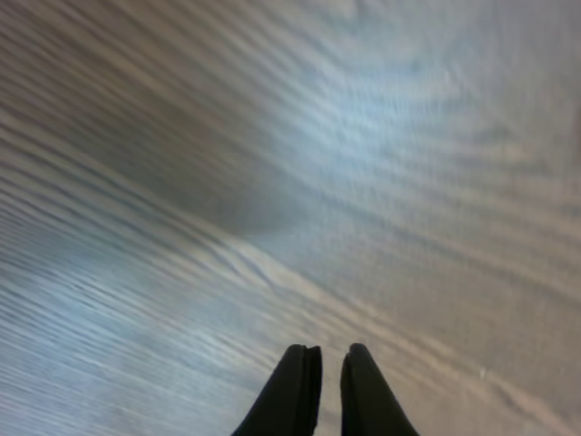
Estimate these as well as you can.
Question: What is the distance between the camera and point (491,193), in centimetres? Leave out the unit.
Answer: 22.4

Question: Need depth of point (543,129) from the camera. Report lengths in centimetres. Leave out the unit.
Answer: 21.6

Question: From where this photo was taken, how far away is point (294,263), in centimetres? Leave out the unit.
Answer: 22.3

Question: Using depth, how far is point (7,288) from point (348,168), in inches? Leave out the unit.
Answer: 6.9

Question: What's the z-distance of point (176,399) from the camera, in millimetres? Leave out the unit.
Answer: 239

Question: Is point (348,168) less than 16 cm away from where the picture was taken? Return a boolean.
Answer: False

